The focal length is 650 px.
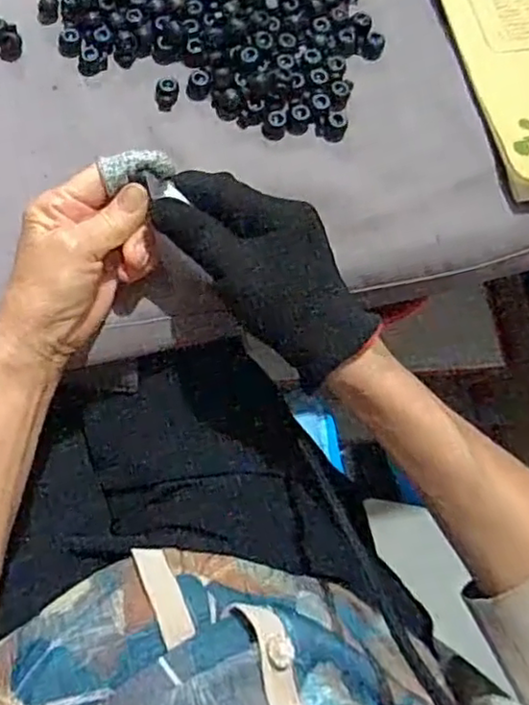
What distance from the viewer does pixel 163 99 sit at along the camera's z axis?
0.40 m

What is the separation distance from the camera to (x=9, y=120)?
39.2 cm

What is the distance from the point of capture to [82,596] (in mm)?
350

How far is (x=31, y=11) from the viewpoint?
15.56 inches

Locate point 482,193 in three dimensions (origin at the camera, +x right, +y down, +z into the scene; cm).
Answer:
(13.6, -10.7, 43.4)

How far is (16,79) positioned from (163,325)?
0.20 m

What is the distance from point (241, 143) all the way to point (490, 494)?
241 millimetres

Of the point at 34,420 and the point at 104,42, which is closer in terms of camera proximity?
the point at 34,420

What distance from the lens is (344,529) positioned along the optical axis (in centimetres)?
41.3

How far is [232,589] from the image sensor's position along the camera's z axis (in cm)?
34.9

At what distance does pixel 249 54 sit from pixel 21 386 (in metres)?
0.26

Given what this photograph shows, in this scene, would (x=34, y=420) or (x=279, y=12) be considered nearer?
(x=34, y=420)

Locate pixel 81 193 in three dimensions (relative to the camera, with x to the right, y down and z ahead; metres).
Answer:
(-0.100, -0.087, 0.330)

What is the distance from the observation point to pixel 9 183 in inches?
15.13

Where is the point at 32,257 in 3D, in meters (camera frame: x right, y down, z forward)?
(-0.119, -0.049, 0.313)

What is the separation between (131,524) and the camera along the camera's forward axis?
40.5cm

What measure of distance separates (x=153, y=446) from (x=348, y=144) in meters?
0.23

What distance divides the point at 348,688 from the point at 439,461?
0.354ft

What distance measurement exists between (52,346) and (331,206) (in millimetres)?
191

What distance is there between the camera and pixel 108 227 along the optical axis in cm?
32.6
